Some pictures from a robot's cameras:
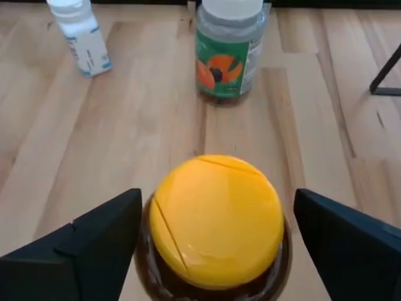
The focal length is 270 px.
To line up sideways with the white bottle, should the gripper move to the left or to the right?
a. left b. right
a
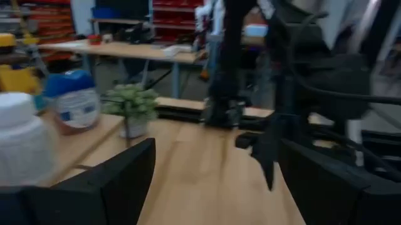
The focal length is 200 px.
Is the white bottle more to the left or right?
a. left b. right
a
